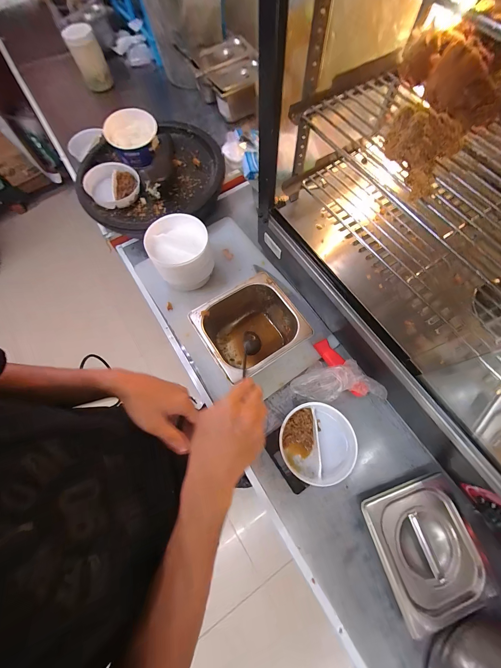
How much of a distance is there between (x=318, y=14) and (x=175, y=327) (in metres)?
0.511

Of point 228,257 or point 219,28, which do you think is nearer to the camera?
point 228,257

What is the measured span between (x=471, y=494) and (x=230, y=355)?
18.48 inches

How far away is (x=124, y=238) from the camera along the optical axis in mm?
681

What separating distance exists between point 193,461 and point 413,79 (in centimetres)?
61.2

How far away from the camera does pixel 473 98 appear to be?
1.058 feet

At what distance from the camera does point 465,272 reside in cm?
46.6

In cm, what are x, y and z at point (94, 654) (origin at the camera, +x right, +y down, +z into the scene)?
(-14.7, 30.3, 23.9)

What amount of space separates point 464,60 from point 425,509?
2.107 feet

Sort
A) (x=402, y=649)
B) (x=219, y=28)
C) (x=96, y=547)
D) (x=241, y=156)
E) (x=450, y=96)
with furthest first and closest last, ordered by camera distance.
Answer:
(x=219, y=28)
(x=241, y=156)
(x=402, y=649)
(x=450, y=96)
(x=96, y=547)

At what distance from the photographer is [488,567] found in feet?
1.412

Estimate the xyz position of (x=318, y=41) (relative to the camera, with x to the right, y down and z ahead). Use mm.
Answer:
(87, -378, 327)

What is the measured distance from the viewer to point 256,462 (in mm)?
465

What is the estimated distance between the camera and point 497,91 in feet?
1.030

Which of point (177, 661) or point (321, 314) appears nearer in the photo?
point (177, 661)

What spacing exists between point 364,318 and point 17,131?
2240mm

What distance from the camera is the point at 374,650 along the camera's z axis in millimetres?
368

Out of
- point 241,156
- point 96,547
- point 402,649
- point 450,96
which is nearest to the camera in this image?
point 96,547

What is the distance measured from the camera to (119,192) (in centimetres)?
64.4

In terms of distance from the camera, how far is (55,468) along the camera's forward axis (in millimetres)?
225

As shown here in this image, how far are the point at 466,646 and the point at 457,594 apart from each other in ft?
0.174

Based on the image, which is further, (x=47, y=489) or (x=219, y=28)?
(x=219, y=28)

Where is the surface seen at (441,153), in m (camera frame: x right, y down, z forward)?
(0.221, -0.209, 0.292)
